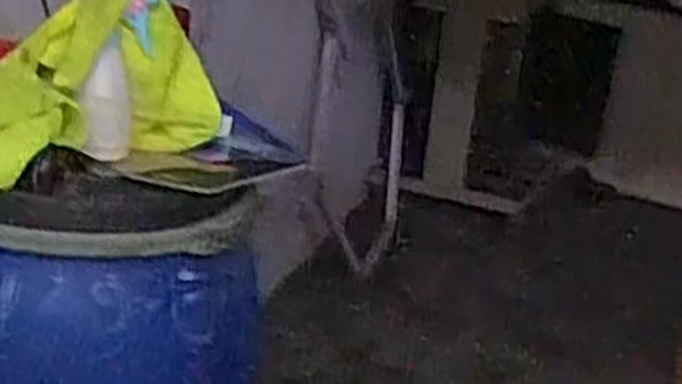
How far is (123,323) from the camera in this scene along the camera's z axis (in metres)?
1.121

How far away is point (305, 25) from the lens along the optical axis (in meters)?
2.841

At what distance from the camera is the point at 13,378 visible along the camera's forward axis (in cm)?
109.9

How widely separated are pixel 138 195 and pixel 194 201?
0.201ft

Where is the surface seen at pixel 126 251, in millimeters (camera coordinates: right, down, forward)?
(-226, 63, 1085)

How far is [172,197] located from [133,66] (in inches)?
6.60

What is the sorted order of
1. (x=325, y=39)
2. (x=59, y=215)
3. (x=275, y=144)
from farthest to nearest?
(x=325, y=39), (x=275, y=144), (x=59, y=215)

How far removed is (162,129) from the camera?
1220 millimetres

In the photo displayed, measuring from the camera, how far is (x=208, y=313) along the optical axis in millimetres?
1179

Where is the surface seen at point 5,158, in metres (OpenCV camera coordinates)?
(-0.341, -0.034, 1.045)

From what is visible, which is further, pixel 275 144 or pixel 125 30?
pixel 275 144

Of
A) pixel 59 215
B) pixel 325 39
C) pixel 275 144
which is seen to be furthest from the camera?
pixel 325 39

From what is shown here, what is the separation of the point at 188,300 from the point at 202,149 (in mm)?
189

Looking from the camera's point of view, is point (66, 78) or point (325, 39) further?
point (325, 39)

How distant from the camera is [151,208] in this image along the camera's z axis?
113.7cm

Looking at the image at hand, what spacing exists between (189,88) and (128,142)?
0.325 feet

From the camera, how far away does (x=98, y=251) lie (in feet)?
3.547

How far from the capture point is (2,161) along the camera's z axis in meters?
1.044

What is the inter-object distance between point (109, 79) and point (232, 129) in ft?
0.579

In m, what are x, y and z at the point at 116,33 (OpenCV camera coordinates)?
(-0.254, -0.179, 1.170)

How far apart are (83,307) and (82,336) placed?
0.034 meters

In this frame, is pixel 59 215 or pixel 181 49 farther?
pixel 181 49

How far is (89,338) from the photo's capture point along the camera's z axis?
1.112 meters
